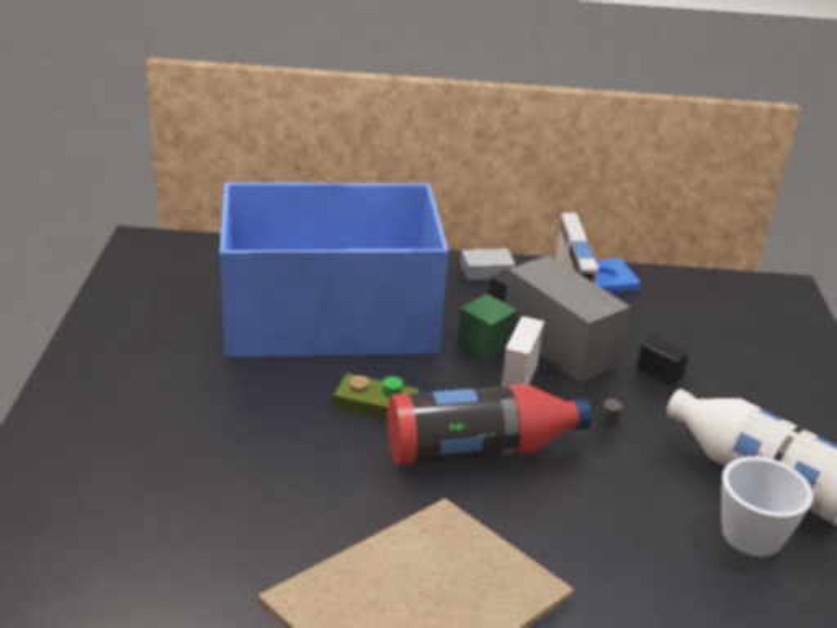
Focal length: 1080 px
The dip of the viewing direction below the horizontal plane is 33 deg.
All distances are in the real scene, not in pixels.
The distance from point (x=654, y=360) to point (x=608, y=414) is 0.11 meters.
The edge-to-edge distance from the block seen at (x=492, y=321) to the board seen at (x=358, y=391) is 0.11 meters.
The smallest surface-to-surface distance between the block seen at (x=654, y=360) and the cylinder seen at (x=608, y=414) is 0.09 meters.
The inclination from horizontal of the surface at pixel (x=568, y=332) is 90 deg.
